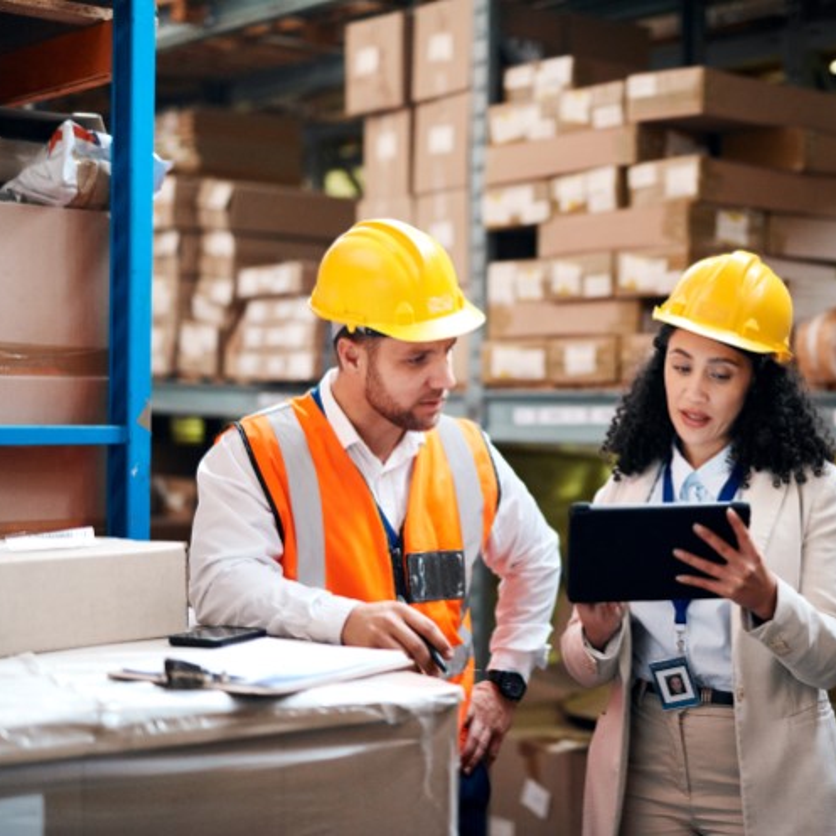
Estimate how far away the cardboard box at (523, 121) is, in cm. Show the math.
Edge pixels: (488, 125), (556, 117)
Real size ~ 27.6 cm
Size in the image = sqrt((556 - 488)**2 + (125 - 117)**2) = 68 px
Focal length ~ 1340 px
Depth = focal length * real size / size in the image = 1340 * 27.6 / 68 = 543.9 cm
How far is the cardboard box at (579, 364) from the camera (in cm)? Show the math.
Edge pixels: (547, 361), (619, 361)
Real size ~ 27.0 cm
Size in the image = 619 - 547 = 72 px
Depth = focal length * real size / size in the image = 1340 * 27.0 / 72 = 502.5 cm
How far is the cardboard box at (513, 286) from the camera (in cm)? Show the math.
Edge pixels: (486, 283), (545, 283)
Real size ~ 23.5 cm
Size in the image = 545 - 486 = 59 px
Depth = focal length * real size / size in the image = 1340 * 23.5 / 59 = 533.7 cm
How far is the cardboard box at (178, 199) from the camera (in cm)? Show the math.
Edge pixels: (175, 174), (175, 229)
Real size ~ 27.7 cm
Size in the image = 229 - 174 = 55 px
Depth = focal length * real size / size in the image = 1340 * 27.7 / 55 = 674.9 cm
